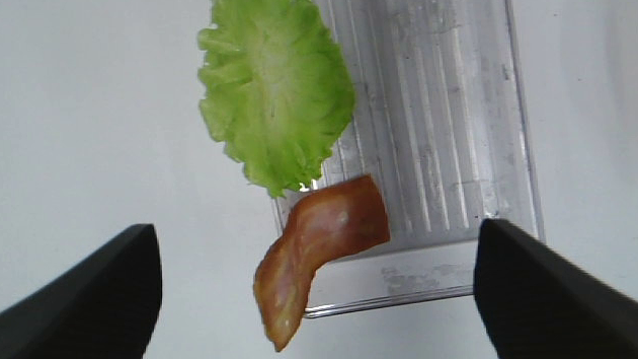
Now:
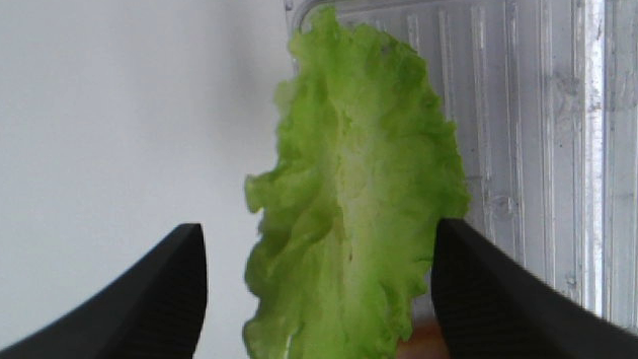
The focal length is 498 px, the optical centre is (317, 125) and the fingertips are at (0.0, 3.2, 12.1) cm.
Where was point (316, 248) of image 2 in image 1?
[244, 89]
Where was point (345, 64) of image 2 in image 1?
[264, 5]
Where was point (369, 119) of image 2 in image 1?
[284, 41]
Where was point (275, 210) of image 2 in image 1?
[215, 54]
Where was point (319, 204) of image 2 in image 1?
[244, 64]
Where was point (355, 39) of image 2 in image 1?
out of view
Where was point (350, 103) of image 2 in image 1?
[269, 28]
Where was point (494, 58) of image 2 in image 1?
[360, 5]
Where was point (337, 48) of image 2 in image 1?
out of view
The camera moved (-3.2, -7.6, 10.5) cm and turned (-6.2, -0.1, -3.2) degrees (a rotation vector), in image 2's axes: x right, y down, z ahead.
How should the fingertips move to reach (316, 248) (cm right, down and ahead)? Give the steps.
In image 1: (244, 89)
Lens distortion: small
Without the rotation = (244, 89) rotated by (6.2, 0.1, 3.2) degrees = (248, 30)
Parallax in y = 30 - 248 = -218 px
Pixels from centre = 30 - 125 = -95 px
Depth = (focal length * move down - pixels from centre * move ahead) / parallax = (498 * (-7.6) - (-95) * 10.5) / (-218) = (-3784.8 - (-997.5)) / (-218) = -2787.3 / (-218) = 12.8 cm
Right of the camera = (x - centre x) * depth / focal length = (316 - 317) * 12.8 / 498 = 0.0 cm
Down from the camera = (y - centre y) * depth / focal length = (248 - 125) * 12.8 / 498 = 3.2 cm
Offset = (right, down, depth) - fingertips = (0.0, 3.2, 12.8) - (0.0, 3.2, 12.1) = (0.0, 0.0, 0.7) cm
Between the fingers? maybe
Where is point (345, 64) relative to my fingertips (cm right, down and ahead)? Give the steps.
In image 1: (264, 5)
Lens distortion: small
Without the rotation = (264, 5) rotated by (6.2, 0.1, 3.2) degrees = (272, -57)
Parallax in y = -57 - 64 = -121 px
Pixels from centre = -57 - 125 = -182 px
Depth = (focal length * move down - pixels from centre * move ahead) / parallax = (498 * (-7.6) - (-182) * 10.5) / (-121) = (-3784.8 - (-1911)) / (-121) = -1873.8 / (-121) = 15.5 cm
Right of the camera = (x - centre x) * depth / focal length = (345 - 317) * 15.5 / 498 = 0.9 cm
Down from the camera = (y - centre y) * depth / focal length = (64 - 125) * 15.5 / 498 = -1.9 cm
Offset = (right, down, depth) - fingertips = (0.9, -1.9, 15.5) - (0.0, 3.2, 12.1) = (0.9, -5.1, 3.4) cm
Between the fingers? no
